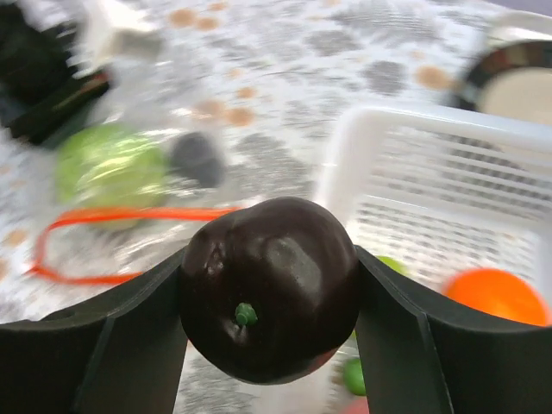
(1) the dark glossy round plastic fruit at (285,259) how wide
Solution: 2.5 inches
(2) What distance separates the dark glossy round plastic fruit at (285,259) from the camera?
Solution: 4.0 inches
